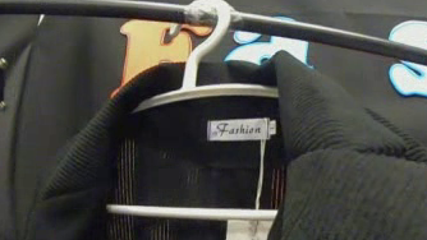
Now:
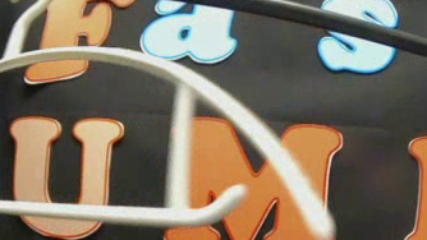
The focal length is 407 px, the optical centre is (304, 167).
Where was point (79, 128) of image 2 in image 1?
hidden
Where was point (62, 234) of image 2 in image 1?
out of view
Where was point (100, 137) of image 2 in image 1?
hidden
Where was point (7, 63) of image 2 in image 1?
[182, 90]
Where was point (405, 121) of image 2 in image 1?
out of view
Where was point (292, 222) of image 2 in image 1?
hidden
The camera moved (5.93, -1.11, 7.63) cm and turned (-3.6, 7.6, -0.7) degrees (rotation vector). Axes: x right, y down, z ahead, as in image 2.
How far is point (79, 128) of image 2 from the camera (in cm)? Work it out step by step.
In image 1: hidden, so can't triangulate
Depth by eye ≈ 87.2 cm
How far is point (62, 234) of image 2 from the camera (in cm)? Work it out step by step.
In image 1: out of view, so can't triangulate
Depth by eye ≈ 80.7 cm
